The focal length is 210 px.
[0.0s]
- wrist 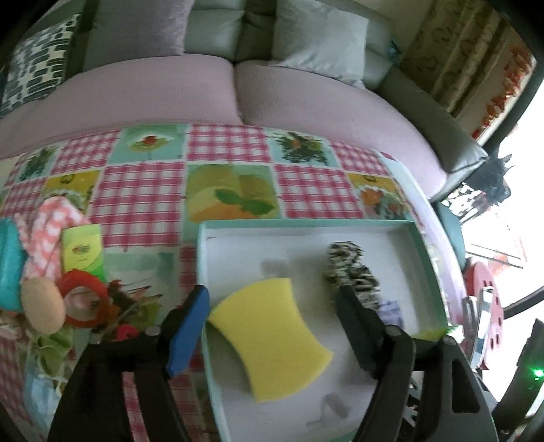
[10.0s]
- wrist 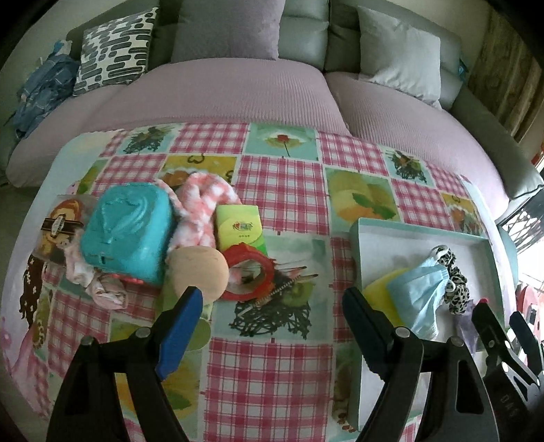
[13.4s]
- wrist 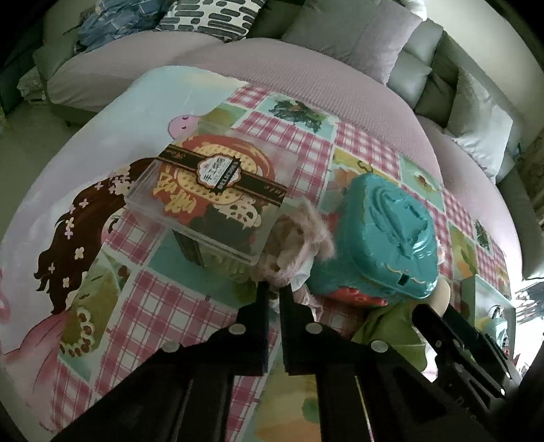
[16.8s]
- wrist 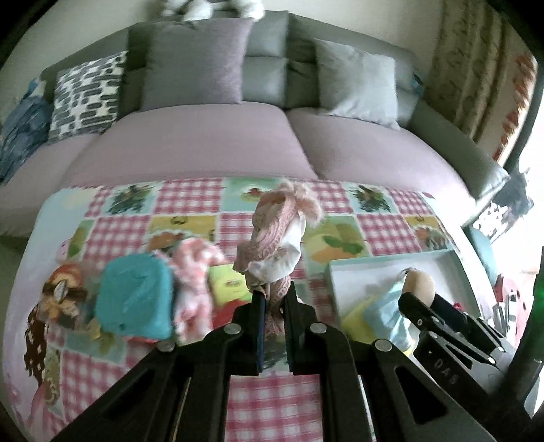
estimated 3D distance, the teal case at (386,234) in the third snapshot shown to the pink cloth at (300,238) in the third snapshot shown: 0.052 m
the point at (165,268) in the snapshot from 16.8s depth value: 0.186 m
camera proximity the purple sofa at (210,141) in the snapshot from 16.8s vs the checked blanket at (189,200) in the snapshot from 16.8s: The checked blanket
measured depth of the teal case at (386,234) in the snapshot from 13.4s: 0.111 m
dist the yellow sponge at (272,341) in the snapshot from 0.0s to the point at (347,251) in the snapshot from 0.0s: 0.118 m
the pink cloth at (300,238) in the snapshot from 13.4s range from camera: 0.115 m
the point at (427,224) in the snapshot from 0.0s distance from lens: 0.323 m
